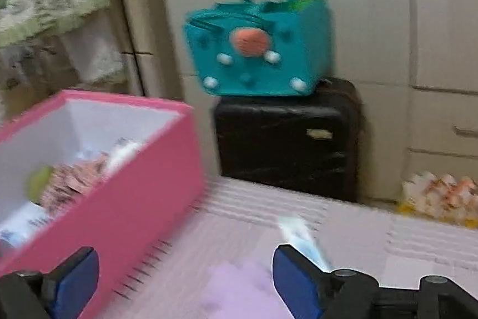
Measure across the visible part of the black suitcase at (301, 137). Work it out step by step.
True size ~ 34.0 cm
Opposite edges: (216, 133), (358, 141)
Size in pixels = sqrt((358 - 216)**2 + (141 - 133)**2) = 142 px
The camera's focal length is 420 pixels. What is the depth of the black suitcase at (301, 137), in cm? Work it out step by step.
Depth = focal length * true size / size in pixels = 420 * 34.0 / 142 = 100.6 cm
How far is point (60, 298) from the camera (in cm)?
9.9
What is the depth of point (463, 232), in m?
0.327
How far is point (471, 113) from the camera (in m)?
0.869
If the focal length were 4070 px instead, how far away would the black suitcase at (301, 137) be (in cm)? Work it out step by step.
Depth = focal length * true size / size in pixels = 4070 * 34.0 / 142 = 974.5 cm
